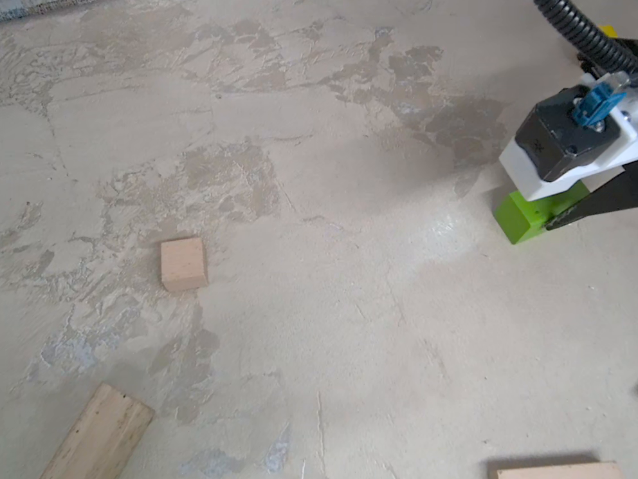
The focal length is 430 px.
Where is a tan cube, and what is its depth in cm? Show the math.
Position in the image: (186, 250)
Opposite edges: (179, 240), (186, 289)
Apparent size = sqrt((186 - 179)**2 + (289 - 240)**2) = 49 px
Actual size ~ 3.4 cm
Depth = focal length * actual size / apparent size = 430 * 3.4 / 49 = 29.8 cm
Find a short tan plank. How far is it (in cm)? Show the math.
Position in the image: (78, 478)
Opposite edges: (68, 434), (122, 468)
Apparent size = sqrt((122 - 68)**2 + (468 - 434)**2) = 64 px
Actual size ~ 3.6 cm
Depth = focal length * actual size / apparent size = 430 * 3.6 / 64 = 24.2 cm
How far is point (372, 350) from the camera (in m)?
0.301
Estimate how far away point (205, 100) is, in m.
0.402
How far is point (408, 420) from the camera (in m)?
0.281
